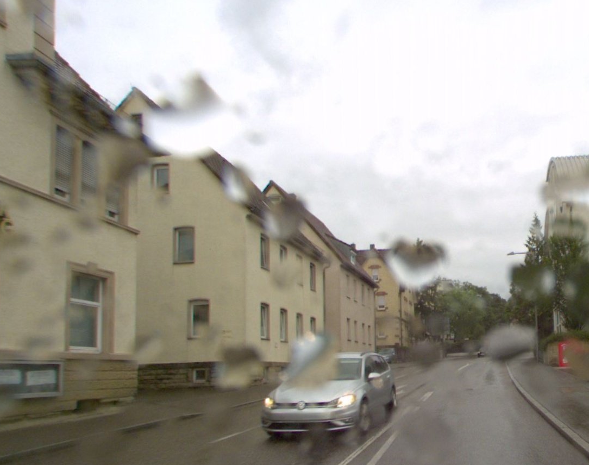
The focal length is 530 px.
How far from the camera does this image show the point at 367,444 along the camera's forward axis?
7831 millimetres

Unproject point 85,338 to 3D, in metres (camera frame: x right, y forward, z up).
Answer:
(-5.03, 15.29, -2.78)

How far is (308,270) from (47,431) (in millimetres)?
19111

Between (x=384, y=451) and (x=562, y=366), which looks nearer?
(x=384, y=451)

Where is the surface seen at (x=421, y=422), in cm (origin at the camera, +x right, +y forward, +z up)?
(239, 960, -358)

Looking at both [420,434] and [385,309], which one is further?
[385,309]

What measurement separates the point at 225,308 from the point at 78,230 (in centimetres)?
876

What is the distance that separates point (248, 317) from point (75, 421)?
9.93m

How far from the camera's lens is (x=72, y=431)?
469 inches

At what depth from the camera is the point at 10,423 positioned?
41.0 feet

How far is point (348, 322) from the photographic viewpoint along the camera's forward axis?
37249 millimetres

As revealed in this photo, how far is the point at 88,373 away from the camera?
14560 millimetres

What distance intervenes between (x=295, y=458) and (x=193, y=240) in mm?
16271

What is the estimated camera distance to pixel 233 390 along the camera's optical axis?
20.8m

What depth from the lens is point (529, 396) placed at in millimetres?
11806

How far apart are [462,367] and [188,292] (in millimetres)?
19043

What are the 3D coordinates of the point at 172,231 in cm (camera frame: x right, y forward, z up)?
(-463, 2466, -15)

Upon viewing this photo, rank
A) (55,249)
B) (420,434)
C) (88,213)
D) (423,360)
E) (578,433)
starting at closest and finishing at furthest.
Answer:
(578,433)
(420,434)
(55,249)
(88,213)
(423,360)

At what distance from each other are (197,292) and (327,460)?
49.9ft

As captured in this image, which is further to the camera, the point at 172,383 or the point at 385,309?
the point at 385,309

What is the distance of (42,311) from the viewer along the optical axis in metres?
13.8

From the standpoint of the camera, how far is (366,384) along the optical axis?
9.15 meters

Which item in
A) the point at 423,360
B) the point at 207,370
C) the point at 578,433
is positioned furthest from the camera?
the point at 423,360
